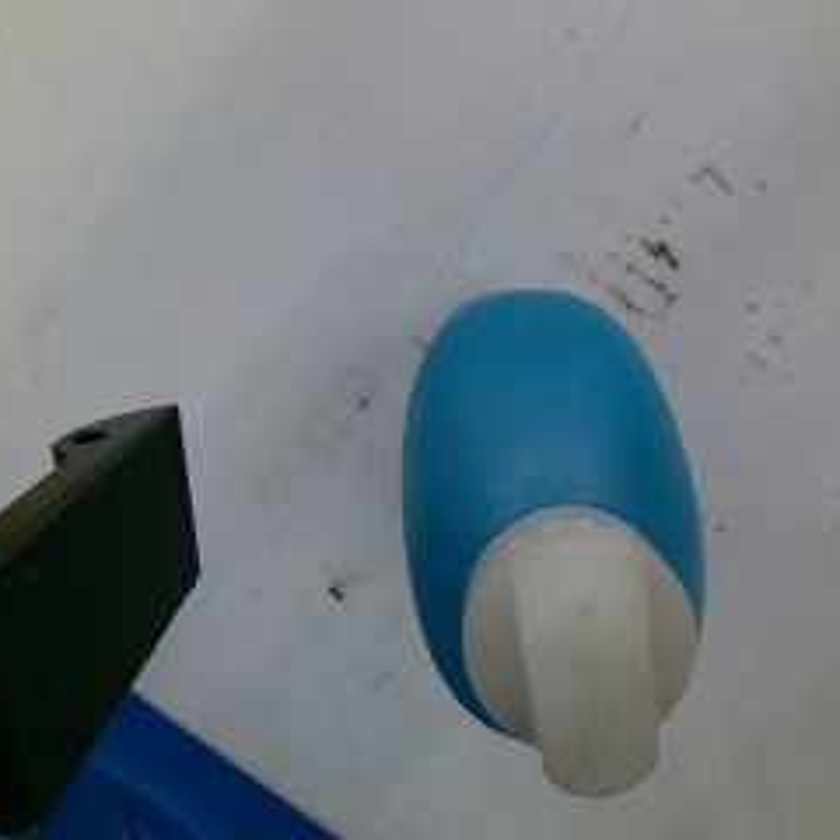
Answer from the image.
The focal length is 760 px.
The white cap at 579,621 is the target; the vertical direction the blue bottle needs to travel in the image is down.
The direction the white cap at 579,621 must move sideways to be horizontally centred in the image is left.
